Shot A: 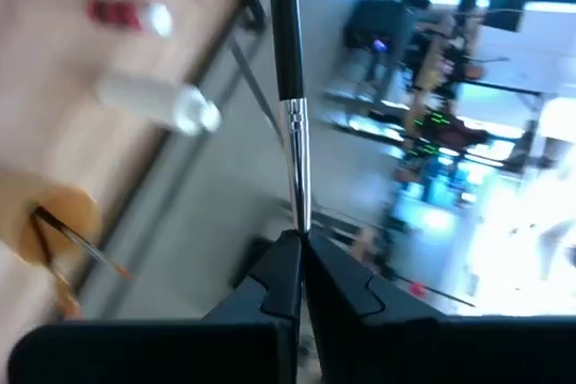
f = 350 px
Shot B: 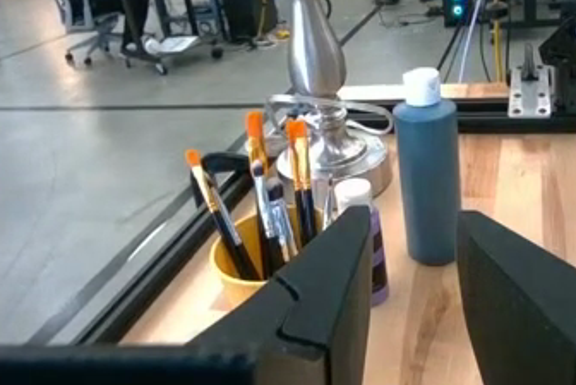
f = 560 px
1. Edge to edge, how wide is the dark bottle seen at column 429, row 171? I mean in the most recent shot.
About 4.6 centimetres, judging by the image.
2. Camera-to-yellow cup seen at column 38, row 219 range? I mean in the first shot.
Somewhere near 33.6 centimetres.
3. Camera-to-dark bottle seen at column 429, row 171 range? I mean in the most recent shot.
The depth is 43.2 centimetres.
